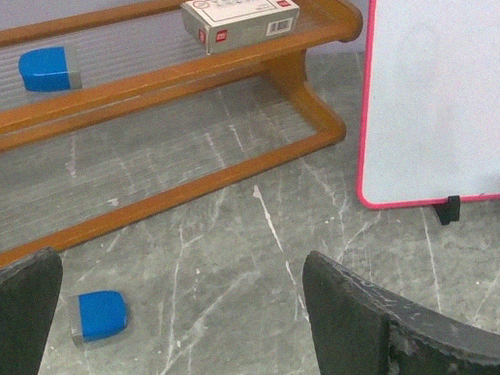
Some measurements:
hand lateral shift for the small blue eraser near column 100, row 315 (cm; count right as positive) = -8.6
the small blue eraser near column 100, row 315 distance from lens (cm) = 39.7
